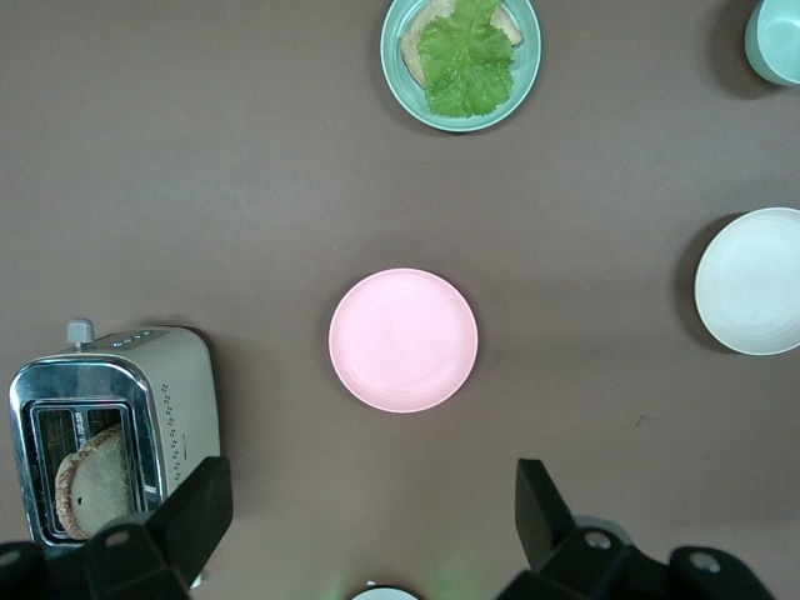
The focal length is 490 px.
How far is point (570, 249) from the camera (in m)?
0.658
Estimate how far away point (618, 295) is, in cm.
66.7
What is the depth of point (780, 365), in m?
0.684
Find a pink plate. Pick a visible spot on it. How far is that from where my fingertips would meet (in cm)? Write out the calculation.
Where the fingertips would meet: pixel (373, 488), depth ~ 16.4 cm
Pink plate: pixel (403, 341), depth ~ 67.1 cm
Forward = object depth - fingertip depth = 67.1 - 16.4 = 50.7 cm
Right of the fingertips ~ 0.9 cm
Down from the fingertips ~ -1.2 cm
Distance = sqrt(forward**2 + right**2 + down**2) = sqrt(50.7**2 + 0.9**2 + (-1.2)**2) = 50.7 cm
